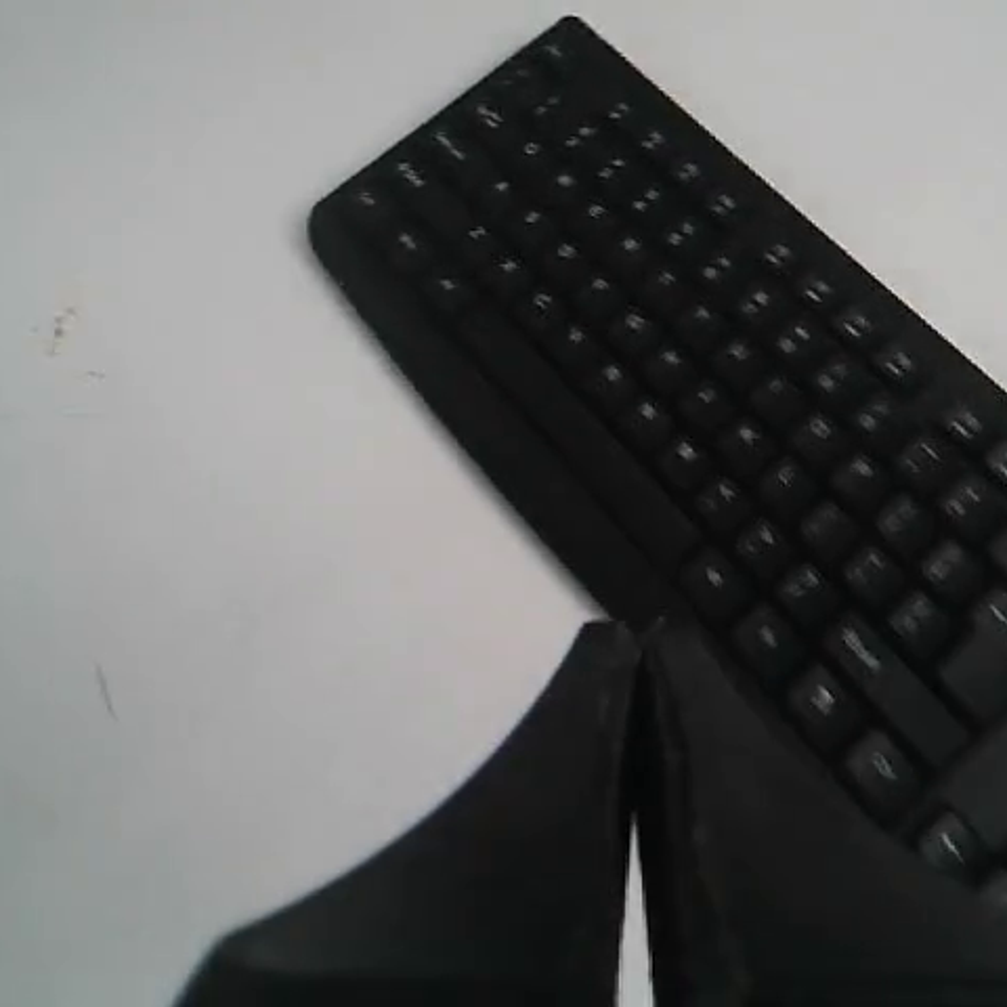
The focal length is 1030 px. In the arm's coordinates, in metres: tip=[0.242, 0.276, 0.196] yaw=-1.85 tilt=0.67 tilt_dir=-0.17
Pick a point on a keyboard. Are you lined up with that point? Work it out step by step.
Keyboard: pixel (754, 452)
Going straight down, the gripper lands at: (671, 780)
Error right in the picture ≈ 0.027 m
Error up in the picture ≈ 0.102 m
Picture right, in the arm's axes = (cos(yaw), sin(yaw)) = (cos(-1.85), sin(-1.85)) = (-0.276, -0.961)
Picture up, in the arm's axes = (-sin(yaw), cos(yaw)) = (0.961, -0.276)
Move = error right × picture right + error up × picture up = 0.027 × (-0.276, -0.961) + 0.102 × (0.961, -0.276) = (0.091, -0.054) m
Goal = tip + move = (0.242, 0.276) + (0.091, -0.054) = (0.333, 0.222) m
Length of the move = √(0.091² + (-0.054)²) = 0.106 m
Lined up (within 0.02 m)? 0.106 ≥ 0.02, so no
